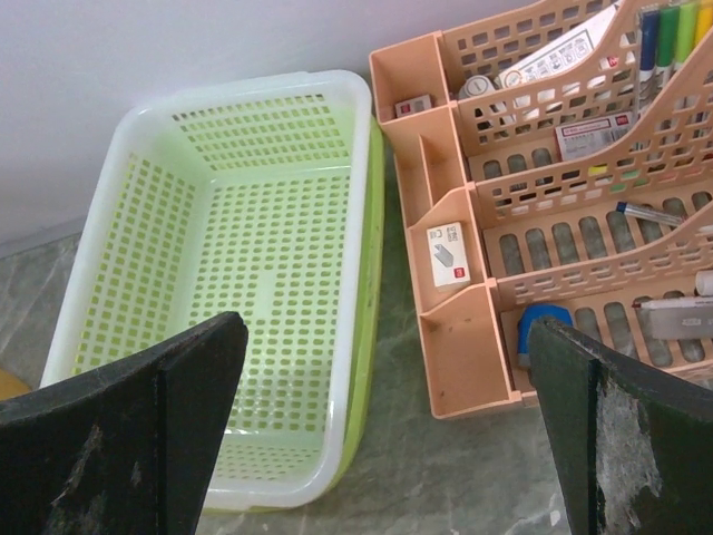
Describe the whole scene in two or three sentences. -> An empty green and white basket sits on a grey, marbled surface to the left of a peach plastic organizer. The organizer's compartments hold markers, small boxes and other small items. Two dark gripper fingers reach in from the bottom corners, and there is a plain pale wall behind.
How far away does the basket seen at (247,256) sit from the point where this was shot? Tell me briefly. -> Depth: 516 mm.
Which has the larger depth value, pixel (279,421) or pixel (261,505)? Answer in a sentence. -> Pixel (279,421) is the farther one.
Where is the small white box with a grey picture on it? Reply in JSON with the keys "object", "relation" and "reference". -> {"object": "small white box", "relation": "in", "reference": "peach organizer"}
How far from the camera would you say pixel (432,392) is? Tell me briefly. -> Approximately 382 mm.
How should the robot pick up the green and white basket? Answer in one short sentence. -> Grip it firmly by its white rim and lift it slowly, keeping it level.
